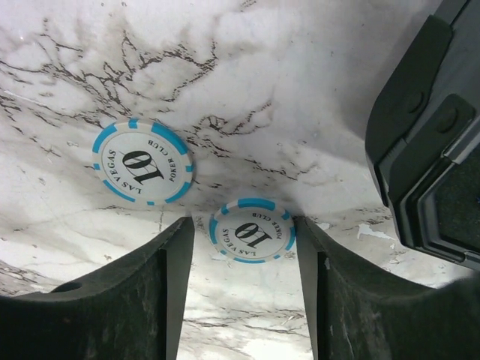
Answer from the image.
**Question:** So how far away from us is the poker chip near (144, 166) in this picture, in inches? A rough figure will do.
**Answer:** Roughly 5 in from the viewpoint.

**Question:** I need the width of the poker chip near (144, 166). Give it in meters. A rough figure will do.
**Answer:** Around 0.04 m, I'd say.

